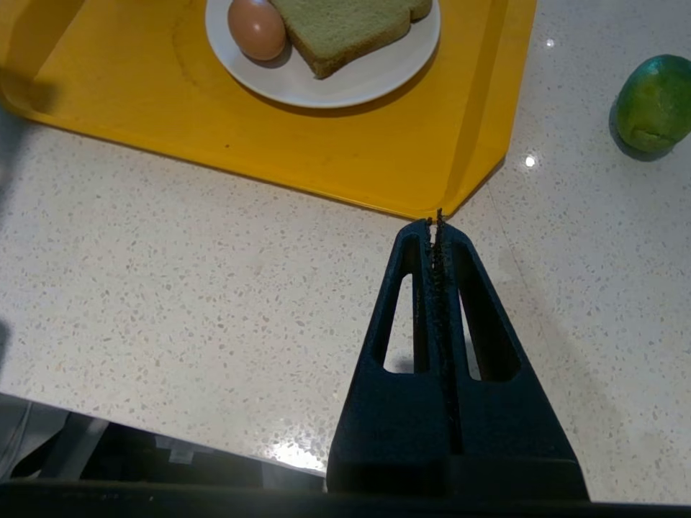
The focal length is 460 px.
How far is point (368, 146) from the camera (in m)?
0.377
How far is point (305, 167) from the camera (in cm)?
36.8
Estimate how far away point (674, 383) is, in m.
0.330
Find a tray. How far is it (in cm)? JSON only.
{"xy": [111, 73], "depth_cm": 39.1}
